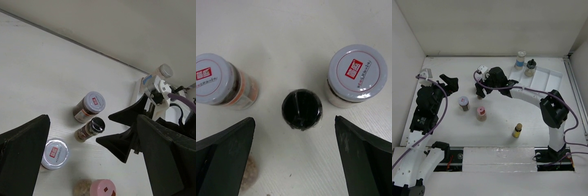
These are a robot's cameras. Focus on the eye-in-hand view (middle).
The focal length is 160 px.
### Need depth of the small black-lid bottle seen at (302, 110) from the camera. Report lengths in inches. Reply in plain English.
Looks like 6.2 inches.

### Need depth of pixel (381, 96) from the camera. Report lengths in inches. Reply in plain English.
Looks like 9.6 inches.

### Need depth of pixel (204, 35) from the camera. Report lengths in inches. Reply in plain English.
Looks like 12.3 inches.

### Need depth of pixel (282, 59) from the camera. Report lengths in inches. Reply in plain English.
Looks like 11.0 inches.

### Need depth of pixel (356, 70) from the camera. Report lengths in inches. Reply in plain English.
Looks like 6.5 inches.

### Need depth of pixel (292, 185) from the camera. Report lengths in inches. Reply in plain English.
Looks like 9.7 inches.

